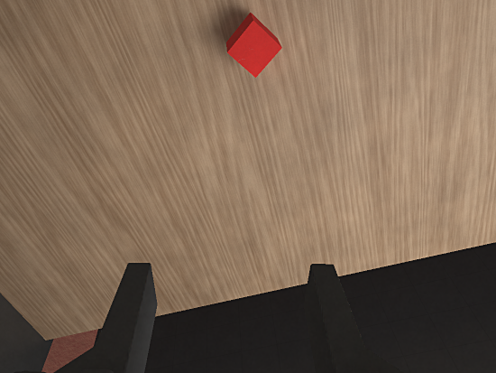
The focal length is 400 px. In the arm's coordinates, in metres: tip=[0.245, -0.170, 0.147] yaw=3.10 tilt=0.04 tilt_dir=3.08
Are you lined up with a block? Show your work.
Block: pixel (252, 45)
Spot straight below the gripper: (220, 63)
Offset right in the image ≈ 0.021 m
Offset up in the image ≈ 0.019 m
Image right, in the arm's axes = (cos(yaw), sin(yaw)) = (cos(3.10), sin(3.10)) = (-0.999, 0.042)
Image up, in the arm's axes = (-sin(yaw), cos(yaw)) = (-0.042, -0.999)
Move = offset right * image right + offset up * image up = 0.021 * (-0.999, 0.042) + 0.019 * (-0.042, -0.999) = (-0.022, -0.018) m
New position = tip + move = (0.245, -0.170) + (-0.022, -0.018) = (0.223, -0.188) m
Length of the move = sqrt((-0.022)^2 + (-0.018)^2) = 0.028 m
Lined up (within 0.02 m)? 0.028 >= 0.02, so no
